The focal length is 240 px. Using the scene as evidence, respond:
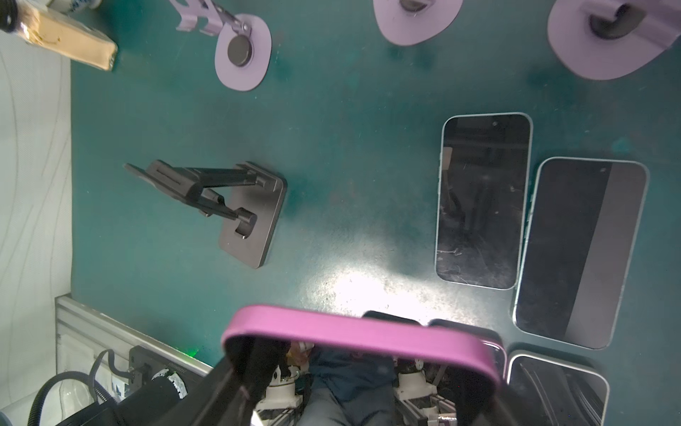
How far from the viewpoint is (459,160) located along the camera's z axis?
0.228 m

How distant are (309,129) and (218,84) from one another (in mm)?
147

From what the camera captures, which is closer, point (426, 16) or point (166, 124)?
point (426, 16)

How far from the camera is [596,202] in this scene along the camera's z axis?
19.6 cm

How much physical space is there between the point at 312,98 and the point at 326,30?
0.226ft

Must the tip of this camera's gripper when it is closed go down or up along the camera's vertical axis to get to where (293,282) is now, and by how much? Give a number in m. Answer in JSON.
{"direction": "down", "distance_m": 0.039}

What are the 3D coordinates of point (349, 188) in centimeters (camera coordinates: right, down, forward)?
(-0.3, -1.7, 26.5)

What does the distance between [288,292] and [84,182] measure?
426 mm

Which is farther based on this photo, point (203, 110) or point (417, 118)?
point (203, 110)

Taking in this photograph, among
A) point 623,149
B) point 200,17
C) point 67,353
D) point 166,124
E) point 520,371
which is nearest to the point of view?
point 623,149

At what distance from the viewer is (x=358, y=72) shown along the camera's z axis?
10.02 inches

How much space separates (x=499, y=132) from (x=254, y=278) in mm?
317

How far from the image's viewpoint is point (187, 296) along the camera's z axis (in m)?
0.355

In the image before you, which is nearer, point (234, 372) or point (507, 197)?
point (234, 372)

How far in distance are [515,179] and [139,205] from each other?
0.508 meters

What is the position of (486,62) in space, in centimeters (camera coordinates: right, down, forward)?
(12.1, -12.1, 21.8)

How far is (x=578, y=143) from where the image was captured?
201 mm

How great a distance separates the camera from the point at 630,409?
0.657ft

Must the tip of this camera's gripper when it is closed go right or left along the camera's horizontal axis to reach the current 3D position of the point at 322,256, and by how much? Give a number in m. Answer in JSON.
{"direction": "left", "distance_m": 0.034}

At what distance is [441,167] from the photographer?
23.3 cm

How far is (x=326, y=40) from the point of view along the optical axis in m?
0.263

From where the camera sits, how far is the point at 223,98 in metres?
0.312

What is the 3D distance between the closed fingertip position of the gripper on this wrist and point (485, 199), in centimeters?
18.6

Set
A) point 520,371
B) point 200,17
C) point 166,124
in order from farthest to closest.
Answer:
point 166,124
point 200,17
point 520,371

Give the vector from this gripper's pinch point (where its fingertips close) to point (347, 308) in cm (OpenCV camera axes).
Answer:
(-0.5, 6.1, 18.1)

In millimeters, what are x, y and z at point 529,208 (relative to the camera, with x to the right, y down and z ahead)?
(157, 3, 214)

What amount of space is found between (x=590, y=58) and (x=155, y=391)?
1.988 feet
